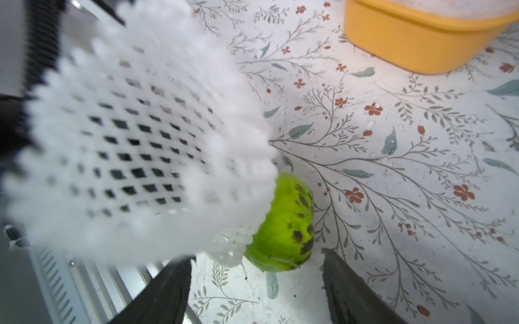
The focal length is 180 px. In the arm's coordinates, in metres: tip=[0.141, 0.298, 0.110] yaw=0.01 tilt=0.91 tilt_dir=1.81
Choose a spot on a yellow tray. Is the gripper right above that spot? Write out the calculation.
Yellow tray: at (426, 43)
Where the gripper would land: (285, 253)
Offset right in the image: about 0.151 m
Offset up in the image: about 0.173 m
Image right, in the arm's axes = (cos(yaw), sin(yaw)) = (cos(0.01), sin(0.01)) = (1.000, 0.010)
Image up, in the arm's axes = (-sin(yaw), cos(yaw)) = (-0.010, 1.000)
Move = offset right * image right + offset up * image up = 0.151 * (1.000, 0.010) + 0.173 * (-0.010, 1.000) = (0.149, 0.175) m
New position = tip + move = (0.141, 0.298) + (0.149, 0.175) = (0.290, 0.473) m
Length of the move = sqrt(0.149^2 + 0.175^2) = 0.230 m
Lined up (within 0.02 m)? 0.230 >= 0.02, so no
